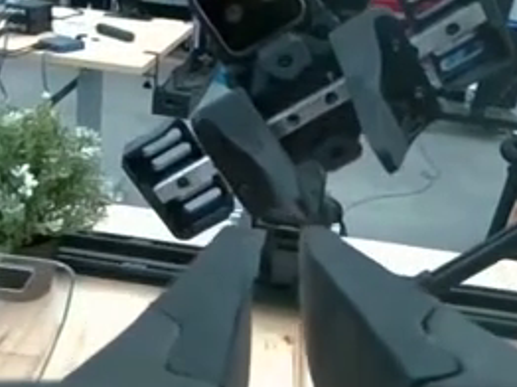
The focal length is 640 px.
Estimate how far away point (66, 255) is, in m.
0.78
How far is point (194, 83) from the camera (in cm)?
227.9
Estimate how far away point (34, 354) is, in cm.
63.5
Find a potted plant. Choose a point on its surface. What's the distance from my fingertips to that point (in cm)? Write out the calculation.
Where the fingertips would meet: at (277, 259), depth ≈ 11.0 cm
Potted plant: at (18, 192), depth ≈ 61.8 cm
Ahead = object depth - fingertip depth = 61.8 - 11.0 = 50.8 cm
Right of the fingertips ≈ -20.3 cm
Down from the fingertips ≈ 2.4 cm
Total distance = √(ahead² + right² + down²) = √(50.8² + (-20.3)² + 2.4²) = 54.8 cm
